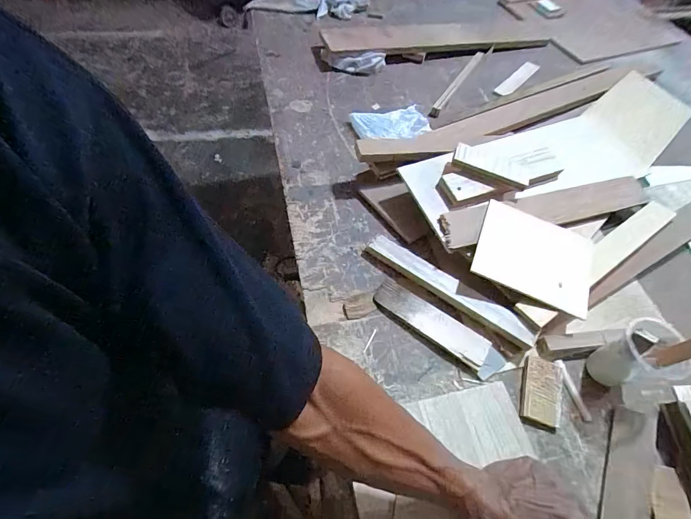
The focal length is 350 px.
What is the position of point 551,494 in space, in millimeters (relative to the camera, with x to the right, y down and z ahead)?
(193, 220, 331)

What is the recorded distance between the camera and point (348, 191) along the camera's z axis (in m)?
0.635

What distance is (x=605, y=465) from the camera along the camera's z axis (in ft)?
1.387

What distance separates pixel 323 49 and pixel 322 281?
0.646 m

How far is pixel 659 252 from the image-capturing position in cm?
57.0

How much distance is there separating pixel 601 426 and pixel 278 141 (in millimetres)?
697

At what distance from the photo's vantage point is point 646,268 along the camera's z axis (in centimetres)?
57.1

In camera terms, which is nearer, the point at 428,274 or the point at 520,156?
the point at 428,274

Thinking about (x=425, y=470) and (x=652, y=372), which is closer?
(x=425, y=470)

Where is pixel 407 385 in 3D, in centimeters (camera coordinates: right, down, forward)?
(8.1, 16.4, 46.0)

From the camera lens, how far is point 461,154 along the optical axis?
57.1 centimetres

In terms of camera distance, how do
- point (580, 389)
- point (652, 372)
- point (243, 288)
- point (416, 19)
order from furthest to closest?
point (416, 19), point (580, 389), point (652, 372), point (243, 288)

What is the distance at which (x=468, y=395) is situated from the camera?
0.437 metres

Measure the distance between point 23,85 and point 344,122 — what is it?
0.664 meters

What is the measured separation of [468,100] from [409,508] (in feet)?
2.540

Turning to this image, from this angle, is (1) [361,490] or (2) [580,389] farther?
(2) [580,389]

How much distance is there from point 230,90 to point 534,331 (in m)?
2.632

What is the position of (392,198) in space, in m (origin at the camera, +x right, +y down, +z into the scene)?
(0.081, -0.105, 0.608)

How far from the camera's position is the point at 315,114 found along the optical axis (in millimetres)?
766

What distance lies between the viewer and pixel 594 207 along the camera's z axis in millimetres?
607

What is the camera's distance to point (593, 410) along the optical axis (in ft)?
1.498

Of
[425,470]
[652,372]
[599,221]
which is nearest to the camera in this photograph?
[425,470]

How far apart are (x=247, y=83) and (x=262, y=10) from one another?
5.264ft
